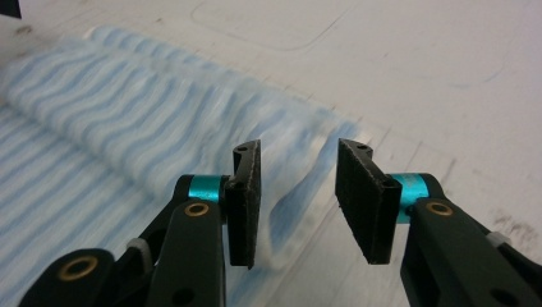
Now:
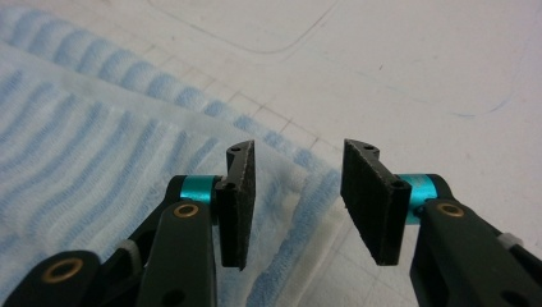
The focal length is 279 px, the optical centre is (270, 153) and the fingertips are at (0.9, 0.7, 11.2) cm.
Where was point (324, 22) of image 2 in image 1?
[336, 25]
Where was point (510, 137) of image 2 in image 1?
[503, 99]
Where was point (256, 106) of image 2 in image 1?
[282, 87]
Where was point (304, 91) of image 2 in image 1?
[322, 75]
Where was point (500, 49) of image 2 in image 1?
[491, 36]
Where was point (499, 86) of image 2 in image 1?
[491, 63]
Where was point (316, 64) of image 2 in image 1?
[331, 55]
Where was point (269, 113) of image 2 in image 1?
[293, 91]
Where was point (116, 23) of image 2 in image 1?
[169, 36]
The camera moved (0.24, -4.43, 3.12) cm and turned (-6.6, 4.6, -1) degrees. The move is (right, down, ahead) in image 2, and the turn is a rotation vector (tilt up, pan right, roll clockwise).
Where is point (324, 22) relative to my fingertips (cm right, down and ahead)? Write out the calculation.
In image 1: (336, 25)
Lens distortion: small
Corrected for the turn = (336, 25) rotated by (6.6, -4.6, 1) degrees = (319, -13)
Disparity in y = -13 - 22 = -35 px
Pixels from centre = -13 - 153 = -166 px
Depth = (focal length × move down - pixels from centre × move ahead) / disparity = (279 × (-4.43) - (-166) × 3.12) / (-35) = (-1235.97 - (-517.92)) / (-35) = -718.05 / (-35) = 20.5 cm
Right of the camera = (x - centre x) × depth / focal length = (324 - 270) × 20.5 / 279 = 4.0 cm
Down from the camera = (y - centre y) × depth / focal length = (22 - 153) × 20.5 / 279 = -9.6 cm
From the fingertips = (right, down, depth) - fingertips = (4.0, -9.6, 20.5) - (0.9, 0.7, 11.2) = (3.1, -10.3, 9.3) cm
Between the fingers? no
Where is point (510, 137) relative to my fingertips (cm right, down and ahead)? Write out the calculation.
In image 1: (503, 99)
Lens distortion: small
Corrected for the turn = (503, 99) rotated by (6.6, -4.6, 1) degrees = (474, 73)
Disparity in y = 73 - 137 = -64 px
Pixels from centre = 73 - 153 = -80 px
Depth = (focal length × move down - pixels from centre × move ahead) / disparity = (279 × (-4.43) - (-80) × 3.12) / (-64) = (-1235.97 - (-249.6)) / (-64) = -986.37 / (-64) = 15.4 cm
Right of the camera ≈ 13.4 cm
Down from the camera ≈ -0.9 cm
From the fingertips = (right, down, depth) - fingertips = (13.4, -0.9, 15.4) - (0.9, 0.7, 11.2) = (12.5, -1.6, 4.2) cm
Between the fingers? no
